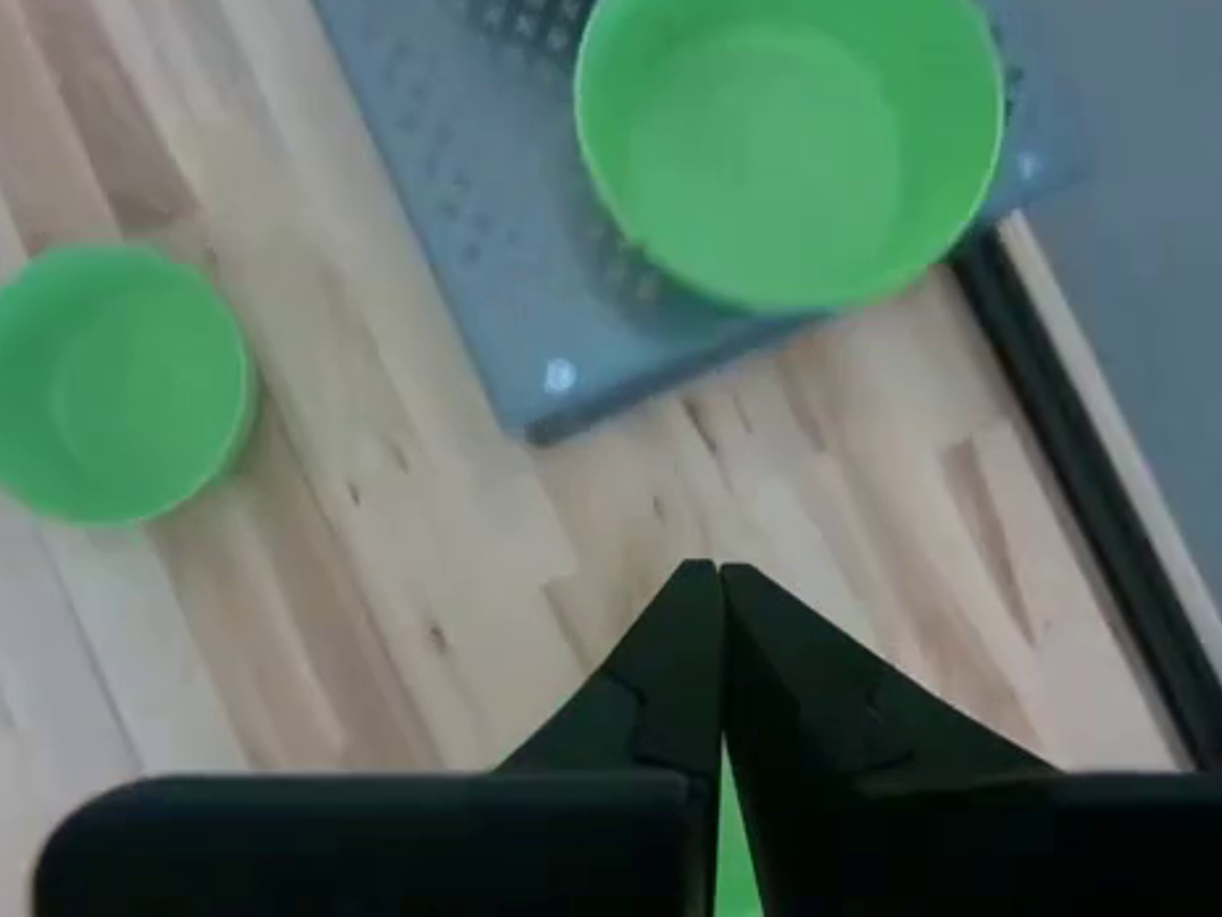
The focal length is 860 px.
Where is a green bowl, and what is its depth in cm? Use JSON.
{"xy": [109, 380], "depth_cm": 39.5}
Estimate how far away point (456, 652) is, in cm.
39.7
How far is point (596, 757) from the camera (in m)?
0.06
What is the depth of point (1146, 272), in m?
1.33
